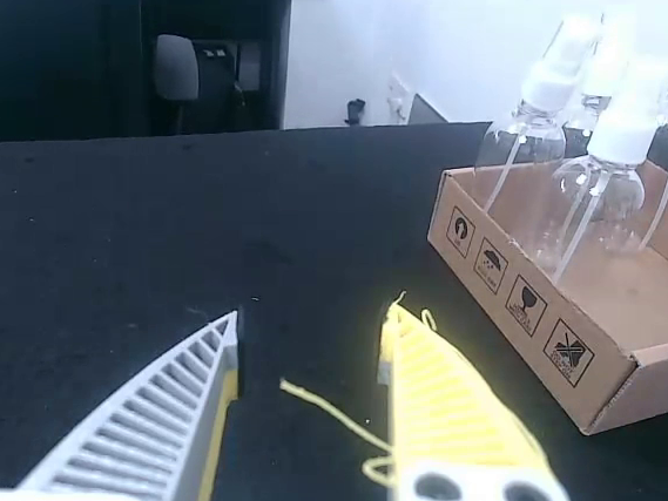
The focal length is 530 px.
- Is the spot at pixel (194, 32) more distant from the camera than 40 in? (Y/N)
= Y
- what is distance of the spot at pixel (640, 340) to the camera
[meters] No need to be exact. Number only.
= 0.29
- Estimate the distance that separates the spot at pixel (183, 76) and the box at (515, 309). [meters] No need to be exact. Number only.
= 0.66
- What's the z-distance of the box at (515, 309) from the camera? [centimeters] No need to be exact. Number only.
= 27
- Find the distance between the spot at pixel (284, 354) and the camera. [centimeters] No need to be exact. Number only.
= 27
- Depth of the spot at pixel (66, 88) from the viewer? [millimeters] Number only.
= 641
